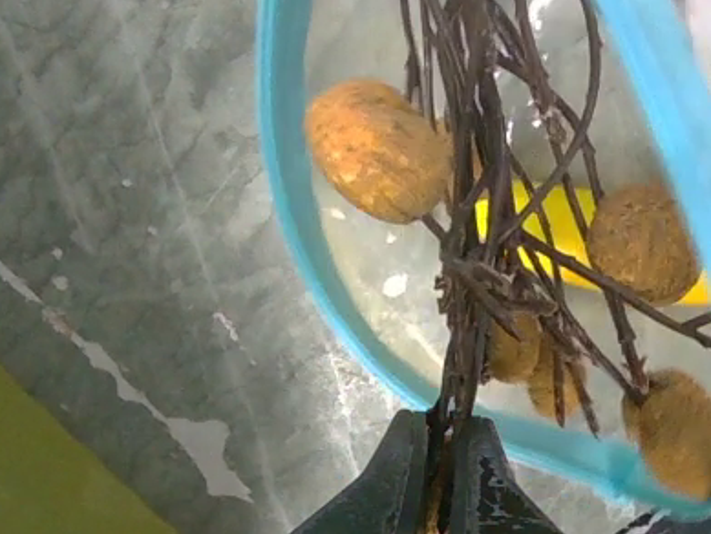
What's the depth of pixel [158, 408] in this frame? Use centimeters. Round it. Leave out the unit. -> 26
What's the depth of pixel [329, 436] in this frame? Use centimeters. Round it. Leave out the unit. -> 27
What's the depth of pixel [306, 417] in this frame? Use centimeters. Round it. Leave out the unit. -> 26
What's the depth of pixel [147, 394] in this frame? Use centimeters. Round it. Leave out the unit. -> 26
What's the depth of pixel [317, 205] in this frame? Use centimeters. Round it. Leave out the unit. -> 24
